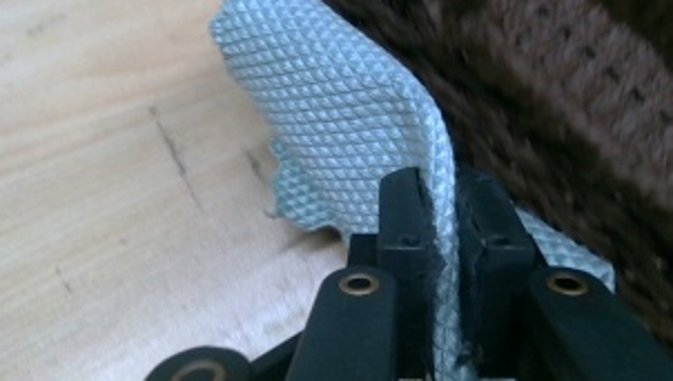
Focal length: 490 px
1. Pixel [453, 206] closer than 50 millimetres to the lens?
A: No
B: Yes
A
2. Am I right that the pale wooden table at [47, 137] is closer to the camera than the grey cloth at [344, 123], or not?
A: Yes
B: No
B
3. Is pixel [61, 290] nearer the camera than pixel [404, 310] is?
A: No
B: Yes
A
